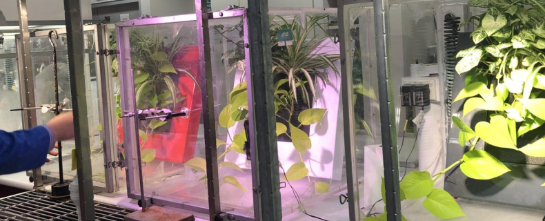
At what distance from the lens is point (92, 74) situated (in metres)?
2.62

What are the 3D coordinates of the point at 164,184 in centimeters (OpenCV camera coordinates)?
(-42, 29, 237)

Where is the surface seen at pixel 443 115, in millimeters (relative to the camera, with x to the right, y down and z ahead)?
(518, 16, 1834)

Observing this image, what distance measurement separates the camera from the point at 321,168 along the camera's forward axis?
2.32 m

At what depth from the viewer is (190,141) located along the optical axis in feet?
7.42

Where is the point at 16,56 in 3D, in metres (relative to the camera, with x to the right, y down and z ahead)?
(-1.30, -0.27, 3.10)

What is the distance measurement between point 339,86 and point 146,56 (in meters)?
0.75

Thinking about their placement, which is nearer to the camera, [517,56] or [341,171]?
[517,56]

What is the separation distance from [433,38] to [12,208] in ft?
5.97

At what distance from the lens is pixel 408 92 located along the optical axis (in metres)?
1.82

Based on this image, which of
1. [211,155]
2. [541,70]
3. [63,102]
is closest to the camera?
[541,70]

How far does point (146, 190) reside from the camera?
2412 millimetres

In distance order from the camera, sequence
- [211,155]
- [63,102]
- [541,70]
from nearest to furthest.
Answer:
1. [541,70]
2. [211,155]
3. [63,102]

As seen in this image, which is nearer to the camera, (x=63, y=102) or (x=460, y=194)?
(x=460, y=194)

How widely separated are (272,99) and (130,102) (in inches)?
48.6

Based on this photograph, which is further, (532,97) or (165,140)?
(165,140)

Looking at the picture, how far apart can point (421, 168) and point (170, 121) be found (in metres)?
0.99

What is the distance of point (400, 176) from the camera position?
1.71 metres

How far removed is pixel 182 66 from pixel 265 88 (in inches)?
39.7

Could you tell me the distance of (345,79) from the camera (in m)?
1.85

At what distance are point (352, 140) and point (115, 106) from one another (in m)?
1.14

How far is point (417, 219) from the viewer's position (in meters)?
1.76

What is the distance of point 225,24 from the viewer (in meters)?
2.09
